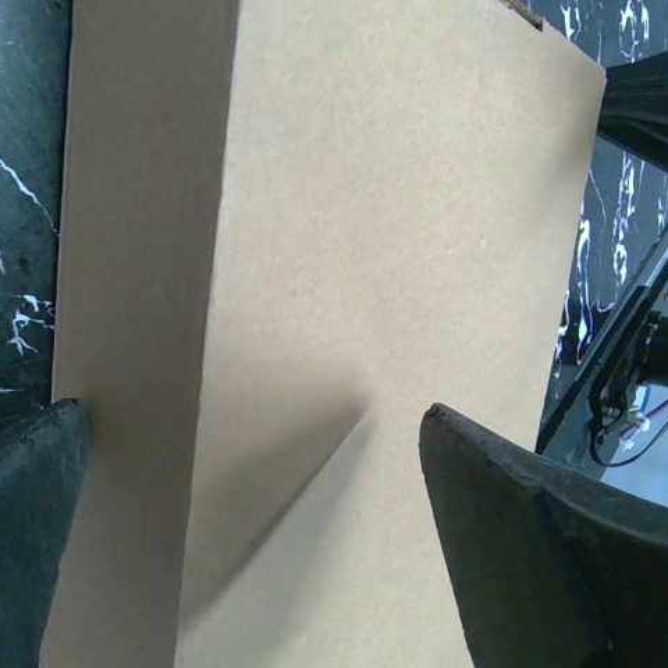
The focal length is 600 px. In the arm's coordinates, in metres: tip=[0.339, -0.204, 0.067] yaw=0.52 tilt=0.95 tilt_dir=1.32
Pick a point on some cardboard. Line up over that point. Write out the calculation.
Cardboard: pixel (331, 146)
Going straight down, the gripper lands at: (252, 411)
Offset right in the picture ~ 0.010 m
Offset up in the picture ~ 0.062 m
Picture right, in the arm's axes = (cos(yaw), sin(yaw)) = (cos(0.52), sin(0.52)) = (0.868, 0.497)
Picture up, in the arm's axes = (-sin(yaw), cos(yaw)) = (-0.497, 0.868)
Move = offset right * picture right + offset up * picture up = 0.010 * (0.868, 0.497) + 0.062 * (-0.497, 0.868) = (-0.022, 0.059) m
Goal = tip + move = (0.339, -0.204) + (-0.022, 0.059) = (0.317, -0.145) m
Length of the move = sqrt((-0.022)**2 + 0.059**2) = 0.063 m
Lined up before the move (within 0.02 m)? 0.063 >= 0.02, so no
